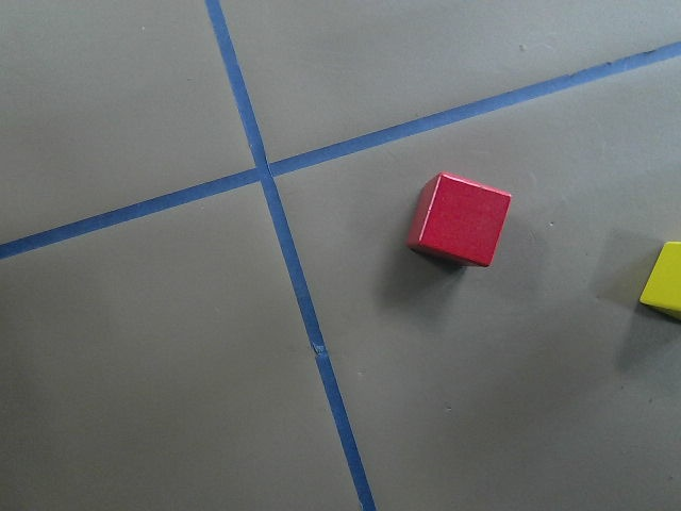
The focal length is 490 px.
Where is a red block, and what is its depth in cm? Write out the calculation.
Position in the image: (458, 224)
Endpoints: (418, 207), (500, 232)
Apparent size = √((500 - 418)² + (232 - 207)²) = 86 px
Physical size ≈ 5.6 cm
Distance = focal length · physical size / apparent size = 490 · 5.6 / 86 = 31.9 cm
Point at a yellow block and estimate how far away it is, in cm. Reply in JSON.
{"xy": [661, 295], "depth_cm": 34.3}
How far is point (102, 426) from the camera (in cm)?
34.8
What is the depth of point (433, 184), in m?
0.32
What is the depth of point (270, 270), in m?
0.35
